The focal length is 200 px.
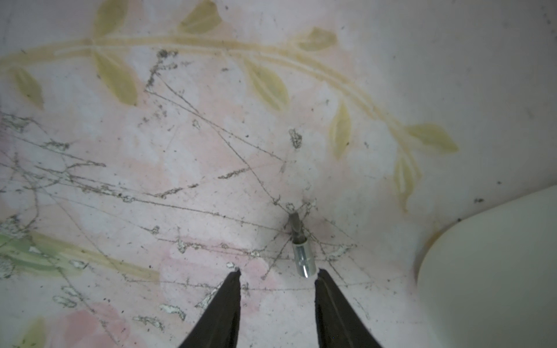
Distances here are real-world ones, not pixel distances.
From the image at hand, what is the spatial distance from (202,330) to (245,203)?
0.058 meters

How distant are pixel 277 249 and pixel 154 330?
10.0cm

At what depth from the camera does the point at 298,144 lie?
0.104 meters

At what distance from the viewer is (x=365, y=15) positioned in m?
0.092

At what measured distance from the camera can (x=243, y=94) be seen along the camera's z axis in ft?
0.330

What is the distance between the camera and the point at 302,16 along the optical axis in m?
0.093

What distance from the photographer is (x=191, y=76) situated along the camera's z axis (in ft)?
0.327

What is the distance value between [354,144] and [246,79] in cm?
6.4

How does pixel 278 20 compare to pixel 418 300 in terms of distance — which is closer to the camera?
pixel 278 20

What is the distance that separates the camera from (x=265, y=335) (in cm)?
12.7

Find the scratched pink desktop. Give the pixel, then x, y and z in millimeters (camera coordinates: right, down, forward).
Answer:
(180, 180), at (-54, 6, 110)

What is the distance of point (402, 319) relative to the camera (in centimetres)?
12.1

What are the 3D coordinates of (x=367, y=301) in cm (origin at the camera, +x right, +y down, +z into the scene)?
(5.6, 7.6, 12.0)

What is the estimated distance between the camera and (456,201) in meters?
0.106

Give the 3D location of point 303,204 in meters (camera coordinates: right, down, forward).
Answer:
(0.016, 0.018, 0.110)

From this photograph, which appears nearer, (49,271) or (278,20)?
(278,20)

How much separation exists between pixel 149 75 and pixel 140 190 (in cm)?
5.9

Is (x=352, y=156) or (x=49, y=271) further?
(x=49, y=271)
